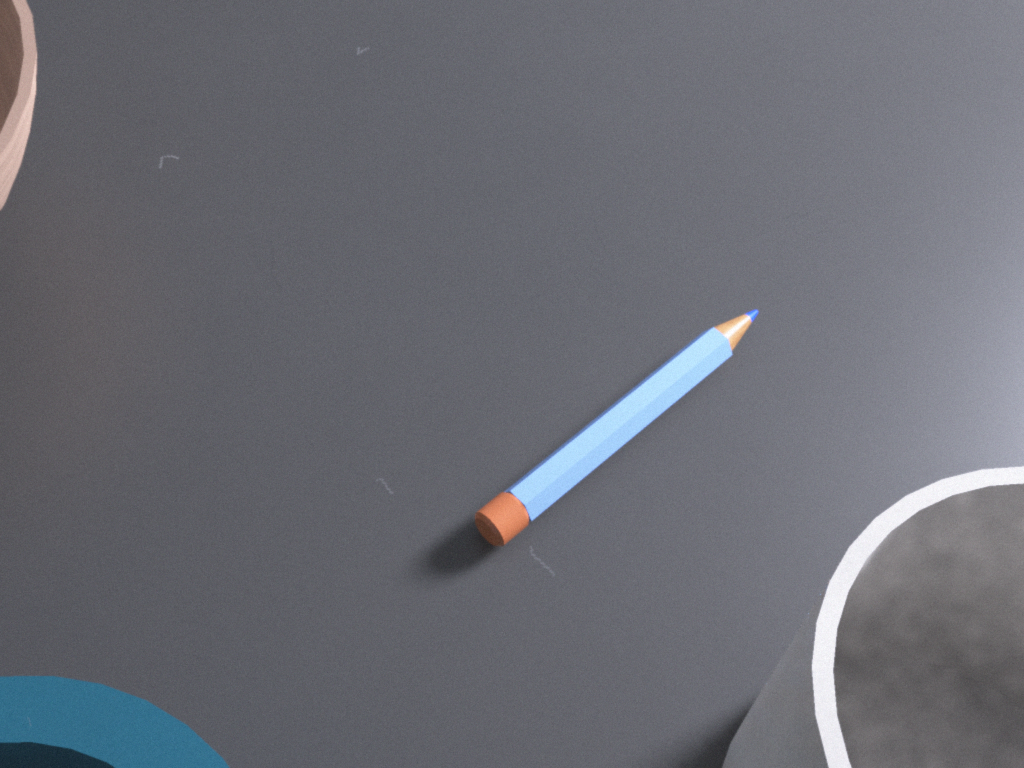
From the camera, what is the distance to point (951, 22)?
14.67 inches

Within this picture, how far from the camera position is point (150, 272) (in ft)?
0.994

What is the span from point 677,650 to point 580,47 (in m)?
0.203

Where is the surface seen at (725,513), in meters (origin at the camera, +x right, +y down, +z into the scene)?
(0.051, 0.031, 0.265)

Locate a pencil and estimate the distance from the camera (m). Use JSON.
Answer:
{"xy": [607, 432], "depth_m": 0.267}

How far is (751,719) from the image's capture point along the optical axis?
8.19 inches

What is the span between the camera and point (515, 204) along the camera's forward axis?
0.321 m

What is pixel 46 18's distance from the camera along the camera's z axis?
0.362 metres

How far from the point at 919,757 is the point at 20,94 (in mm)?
248

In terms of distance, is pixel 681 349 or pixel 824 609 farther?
pixel 681 349

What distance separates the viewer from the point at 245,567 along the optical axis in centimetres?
25.4

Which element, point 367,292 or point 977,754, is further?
point 367,292

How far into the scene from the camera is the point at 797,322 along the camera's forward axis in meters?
0.299

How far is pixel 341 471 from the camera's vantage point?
0.884ft

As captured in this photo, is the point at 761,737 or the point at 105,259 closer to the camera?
the point at 761,737

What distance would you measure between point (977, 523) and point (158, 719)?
0.142 m

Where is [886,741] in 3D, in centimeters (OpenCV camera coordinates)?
(7.8, 7.4, 23.2)

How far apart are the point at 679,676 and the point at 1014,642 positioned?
2.67 inches
